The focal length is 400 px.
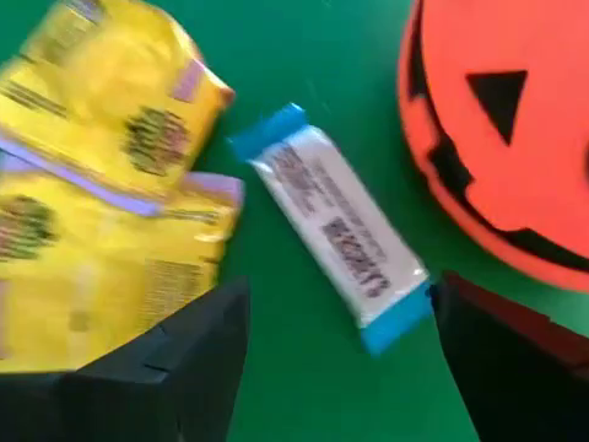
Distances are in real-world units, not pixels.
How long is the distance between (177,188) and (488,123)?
0.100 metres

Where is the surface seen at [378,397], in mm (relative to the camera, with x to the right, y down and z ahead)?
(29, 61, 137)

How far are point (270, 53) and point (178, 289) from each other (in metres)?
0.105

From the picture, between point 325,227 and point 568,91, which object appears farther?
point 325,227

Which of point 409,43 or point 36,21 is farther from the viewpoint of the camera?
point 36,21

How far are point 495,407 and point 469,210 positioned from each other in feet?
0.210

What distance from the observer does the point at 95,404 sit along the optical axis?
4.0 cm

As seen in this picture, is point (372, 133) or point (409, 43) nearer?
point (409, 43)

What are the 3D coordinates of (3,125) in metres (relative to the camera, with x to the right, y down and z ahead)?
(-0.103, -0.034, 0.144)

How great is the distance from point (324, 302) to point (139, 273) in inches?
2.50

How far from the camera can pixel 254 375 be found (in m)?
0.134

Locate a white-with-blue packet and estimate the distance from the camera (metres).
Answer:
[331, 227], 0.143 metres

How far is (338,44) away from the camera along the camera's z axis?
175 millimetres

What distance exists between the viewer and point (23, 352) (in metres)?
0.117

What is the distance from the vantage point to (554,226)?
9.5cm

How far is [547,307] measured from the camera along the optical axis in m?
0.153

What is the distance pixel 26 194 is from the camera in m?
0.135

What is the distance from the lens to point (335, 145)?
16.1 centimetres
